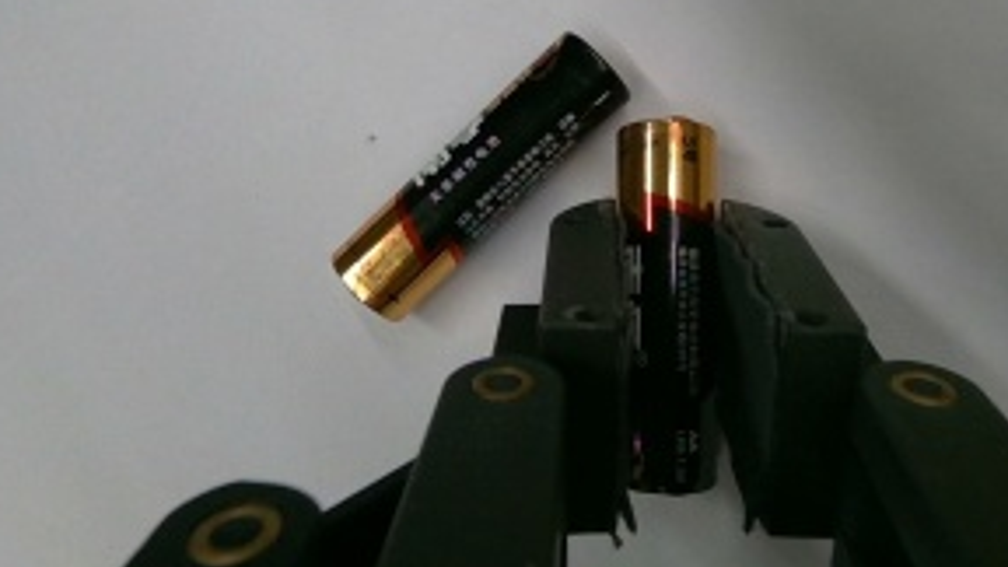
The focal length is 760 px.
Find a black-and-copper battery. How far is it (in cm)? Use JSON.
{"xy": [397, 257], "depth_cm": 10.9}
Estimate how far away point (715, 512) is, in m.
0.105
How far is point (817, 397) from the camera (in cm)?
7.0
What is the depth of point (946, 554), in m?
0.050
